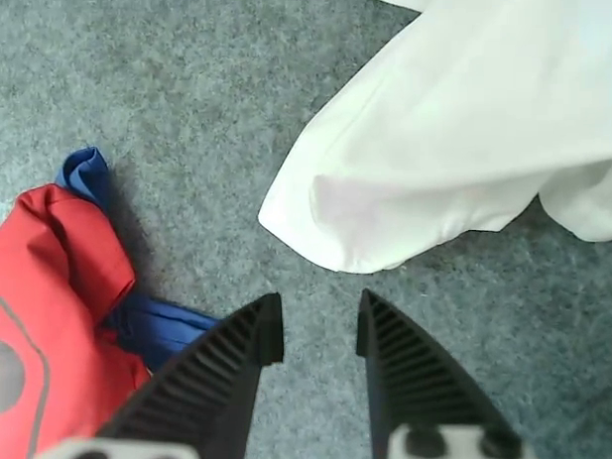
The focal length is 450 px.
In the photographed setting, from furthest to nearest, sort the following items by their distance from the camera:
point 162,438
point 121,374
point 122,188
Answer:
point 122,188 > point 121,374 > point 162,438

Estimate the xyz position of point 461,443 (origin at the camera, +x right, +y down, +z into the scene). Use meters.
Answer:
(0.025, 0.035, 0.073)

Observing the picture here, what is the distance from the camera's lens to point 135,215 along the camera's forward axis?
0.822ft

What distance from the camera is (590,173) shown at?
0.189 m

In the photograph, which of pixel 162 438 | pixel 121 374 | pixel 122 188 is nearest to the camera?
pixel 162 438

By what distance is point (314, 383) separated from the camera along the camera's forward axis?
22.9 cm

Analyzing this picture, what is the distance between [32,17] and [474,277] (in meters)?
0.287

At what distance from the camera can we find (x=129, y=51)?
0.249m

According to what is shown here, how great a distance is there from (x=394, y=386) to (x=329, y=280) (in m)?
0.134

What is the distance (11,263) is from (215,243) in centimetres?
9.8

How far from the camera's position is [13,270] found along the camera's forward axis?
0.218 meters

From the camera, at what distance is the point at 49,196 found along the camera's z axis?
22.9 cm

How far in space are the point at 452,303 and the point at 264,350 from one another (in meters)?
0.122

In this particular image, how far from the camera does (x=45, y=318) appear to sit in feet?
0.695

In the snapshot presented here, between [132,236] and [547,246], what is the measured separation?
21.2 cm

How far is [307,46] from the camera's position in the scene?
226 mm

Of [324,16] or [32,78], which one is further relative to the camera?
[32,78]

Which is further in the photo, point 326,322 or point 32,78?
point 32,78

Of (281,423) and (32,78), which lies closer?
(281,423)

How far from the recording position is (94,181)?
9.58 inches

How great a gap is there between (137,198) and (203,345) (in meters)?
0.167

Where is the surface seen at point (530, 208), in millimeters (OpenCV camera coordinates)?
(101, -9, 203)

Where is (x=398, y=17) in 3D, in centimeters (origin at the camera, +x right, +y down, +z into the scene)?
(4.4, -10.1, 21.5)
